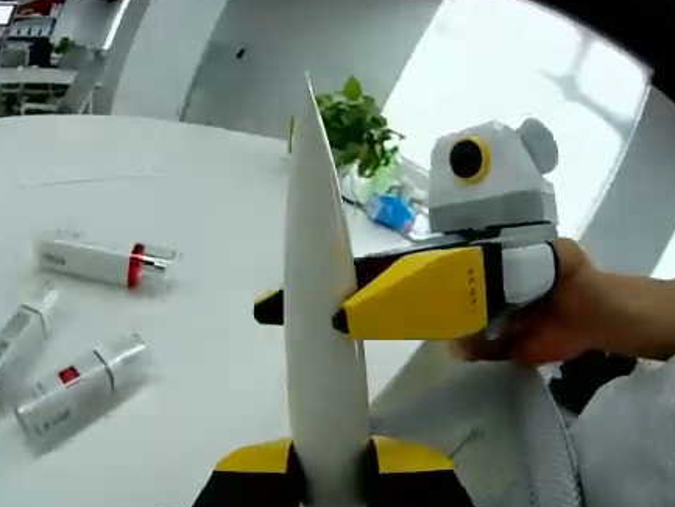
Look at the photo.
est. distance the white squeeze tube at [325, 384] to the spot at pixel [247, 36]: 3626 millimeters
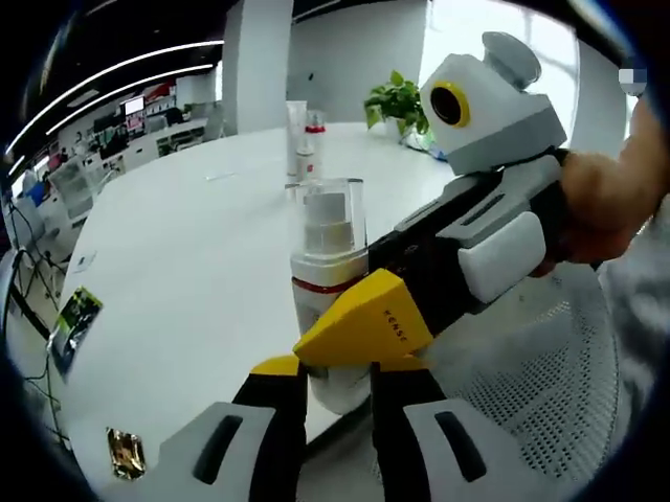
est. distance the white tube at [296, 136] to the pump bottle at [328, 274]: 379 millimeters
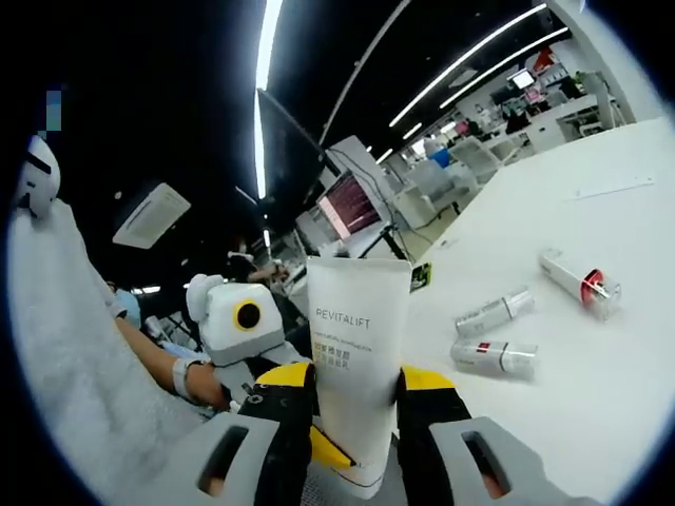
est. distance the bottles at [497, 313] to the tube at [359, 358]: 252 millimeters
